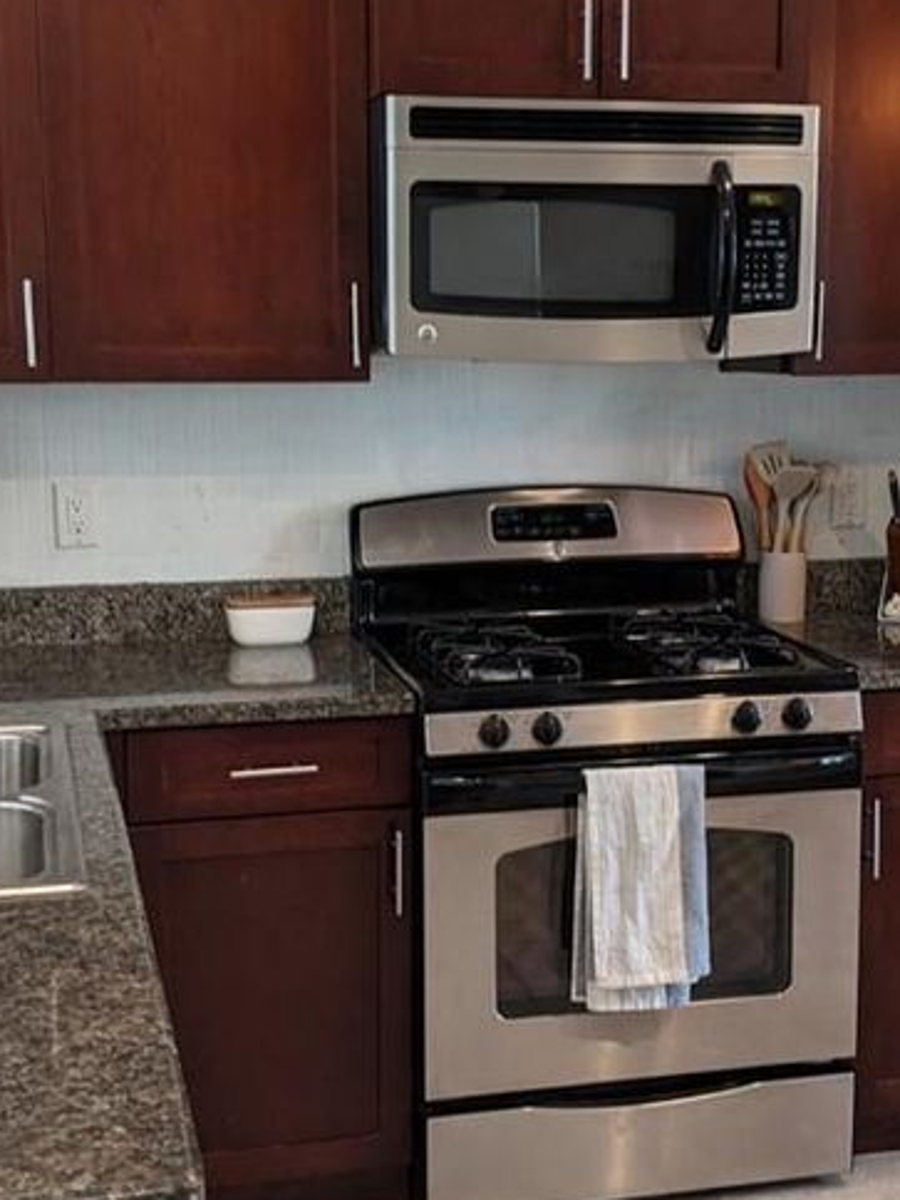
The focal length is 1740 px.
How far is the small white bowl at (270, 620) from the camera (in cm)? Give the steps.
Edges: (223, 618), (317, 616)
Physical span ≈ 17.3 cm
Span in pixels = √((317 − 223)² + (618 − 616)²) = 94 px
Depth = focal length × physical span / span in pixels = 1740 × 17.3 / 94 = 320.2 cm
